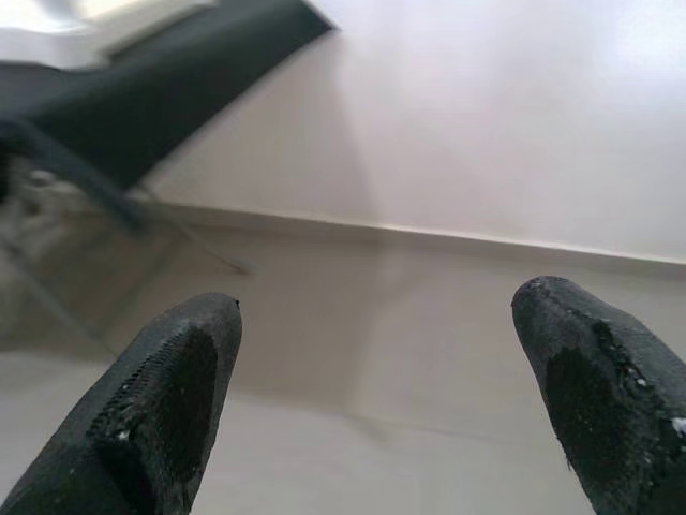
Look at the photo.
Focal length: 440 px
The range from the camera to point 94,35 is 47.2 cm.
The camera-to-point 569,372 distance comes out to 7.7 cm.
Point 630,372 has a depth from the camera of 6.5 cm.
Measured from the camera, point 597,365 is 7.0 cm away.
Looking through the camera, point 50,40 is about 44.3 cm away.
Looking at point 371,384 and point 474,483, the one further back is point 371,384.
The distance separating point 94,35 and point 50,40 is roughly 4.4 cm.
